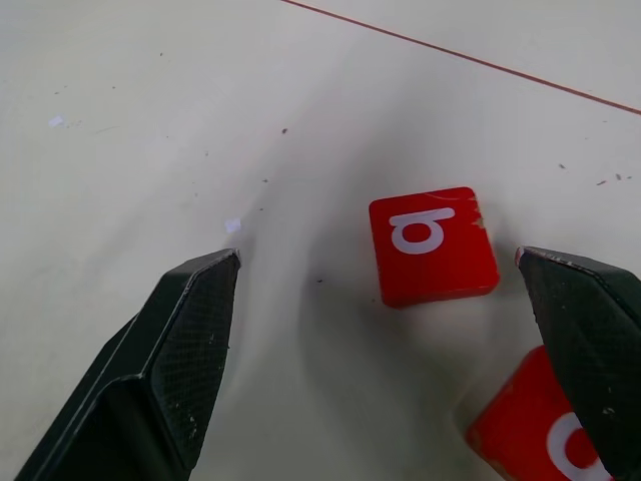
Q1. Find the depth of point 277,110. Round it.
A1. 15 cm.

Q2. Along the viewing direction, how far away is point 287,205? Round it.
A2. 13 cm.

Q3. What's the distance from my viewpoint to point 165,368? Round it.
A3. 6 cm.

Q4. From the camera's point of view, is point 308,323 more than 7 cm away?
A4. Yes.

